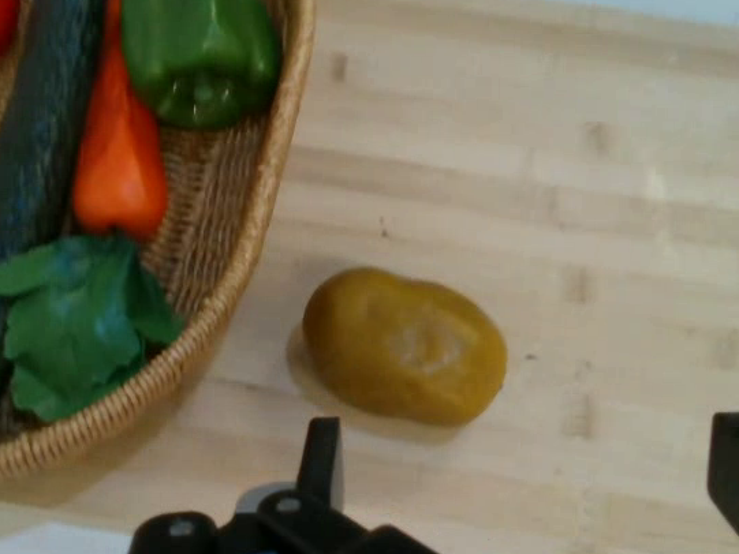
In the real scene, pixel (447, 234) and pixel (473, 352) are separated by 10 cm, point to point.
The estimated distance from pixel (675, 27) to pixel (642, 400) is 25 cm.
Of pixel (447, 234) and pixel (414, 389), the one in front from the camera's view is pixel (414, 389).
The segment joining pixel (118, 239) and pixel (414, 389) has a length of 15 cm.
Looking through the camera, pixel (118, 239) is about 38 cm away.
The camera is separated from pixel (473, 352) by 36 cm.
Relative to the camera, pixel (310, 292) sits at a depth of 41 cm.
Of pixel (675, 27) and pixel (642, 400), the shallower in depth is pixel (642, 400).
